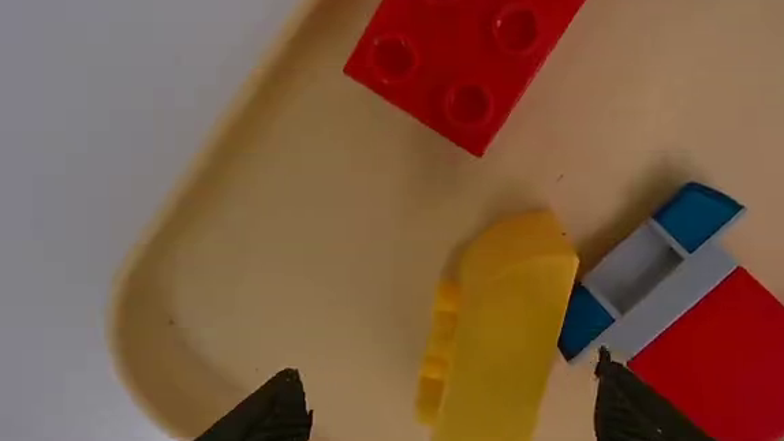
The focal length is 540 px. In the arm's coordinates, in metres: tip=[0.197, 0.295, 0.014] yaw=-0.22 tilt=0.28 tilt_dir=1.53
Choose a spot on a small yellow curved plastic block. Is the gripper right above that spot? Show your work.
Small yellow curved plastic block: at (489, 357)
Where the gripper would land: (453, 368)
Gap right in the picture ≈ 0.008 m
Gap up in the picture ≈ 0.003 m
Picture right, in the arm's axes = (cos(yaw), sin(yaw)) = (cos(-0.22), sin(-0.22)) = (0.976, -0.218)
Picture up, in the arm's axes = (-sin(yaw), cos(yaw)) = (0.218, 0.976)
Move = gap right * picture right + gap up * picture up = 0.008 * (0.976, -0.218) + 0.003 * (0.218, 0.976) = (0.008, 0.001) m
Target = tip + move = (0.197, 0.295) + (0.008, 0.001) = (0.205, 0.296) m
Length of the move = sqrt(0.008^2 + 0.001^2) = 0.008 m
Lined up (within 0.02 m)? 0.008 < 0.02, so yes
